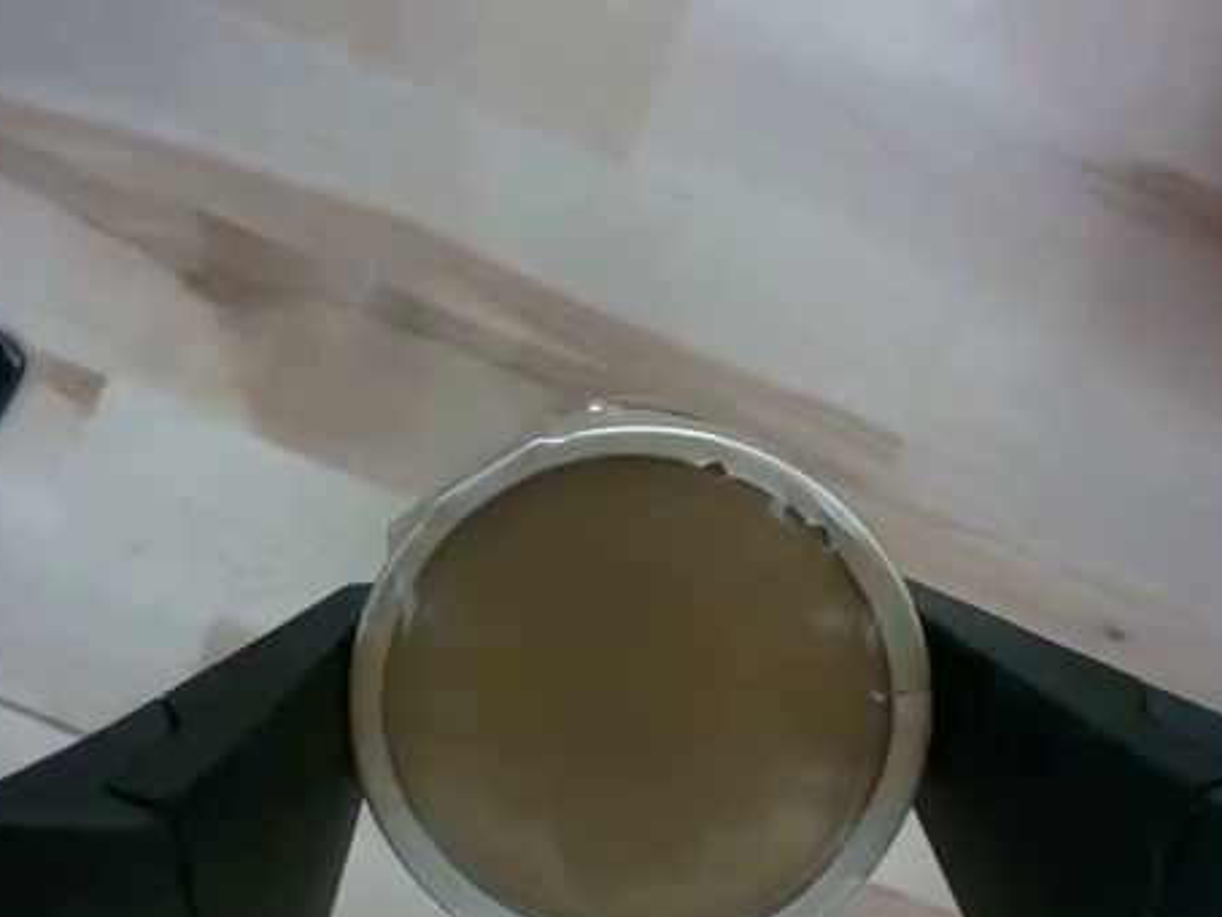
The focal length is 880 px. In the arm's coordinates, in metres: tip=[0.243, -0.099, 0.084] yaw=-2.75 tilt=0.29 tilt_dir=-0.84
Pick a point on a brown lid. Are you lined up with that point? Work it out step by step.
Brown lid: pixel (629, 707)
Going straight down, the gripper lands at: (645, 630)
Error right in the image ≈ -0.002 m
Error up in the image ≈ -0.002 m
Image right, in the arm's axes = (cos(yaw), sin(yaw)) = (cos(-2.75), sin(-2.75)) = (-0.924, -0.382)
Image up, in the arm's axes = (-sin(yaw), cos(yaw)) = (0.382, -0.924)
Move = error right × image right + error up × image up = -0.002 × (-0.924, -0.382) + (-0.002) × (0.382, -0.924) = (0.001, 0.003) m
Target = tip + move = (0.243, -0.099) + (0.001, 0.003) = (0.244, -0.096) m
Distance to move = √(0.001² + 0.003²) = 0.003 m
Lined up (within 0.02 m)? 0.003 < 0.02, so yes
